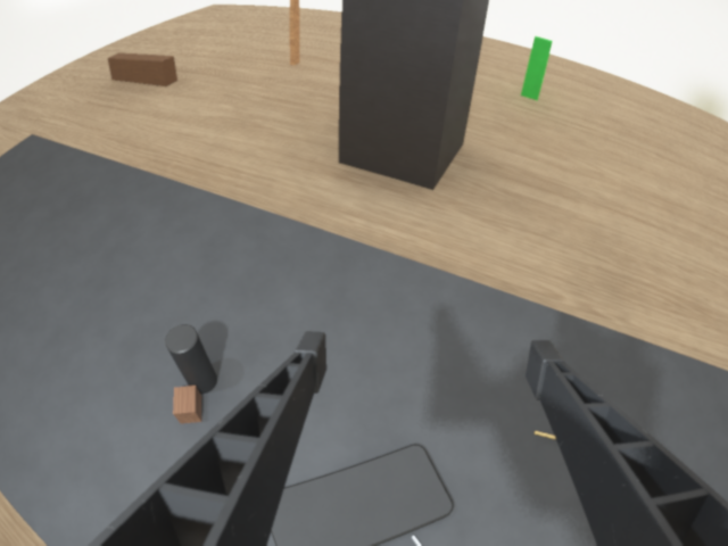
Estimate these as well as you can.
> What distance separates the spot at pixel (3, 246) from the spot at pixel (387, 205), in m? Digits only.
1.422
> Range to the phone at (364, 503), in m? Digits only.
0.347
> what's the gap in depth from the cylinder at (191, 357) to the spot at pixel (387, 205)
I need it in m. Digits only.
1.402
> Report the depth difference of the spot at pixel (151, 257) with respect to the block at (187, 404). I need it in m. Digits only.
0.172
> Can you measure the spot at pixel (151, 257) to the cylinder at (191, 357), in m? Digits only.
0.249
> Give me the depth of the spot at pixel (118, 412). I need it in m. Digits only.
0.403
> I'm trying to tell which is farther from the camera, the spot at pixel (3, 246) or the spot at pixel (223, 377).
spot at pixel (3, 246)
> Depth estimate for the spot at pixel (323, 102), please. I need it in m. Digits only.
2.493
